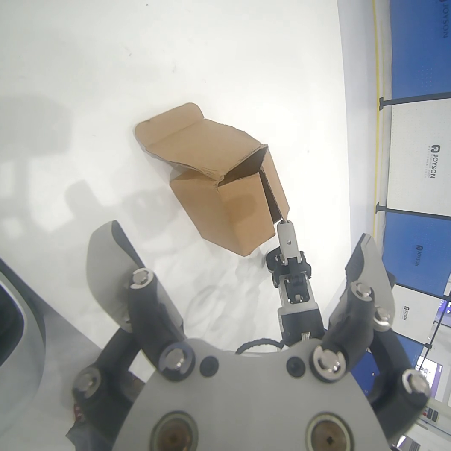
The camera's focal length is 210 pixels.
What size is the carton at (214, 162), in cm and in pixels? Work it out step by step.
True size ≈ 16.3 cm
Opposite edges: (178, 107), (266, 239)
Apparent size = √((266 - 178)² + (239 - 107)²) = 159 px
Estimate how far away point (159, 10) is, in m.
0.174
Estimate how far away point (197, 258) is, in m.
0.260
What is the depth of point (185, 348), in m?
0.060
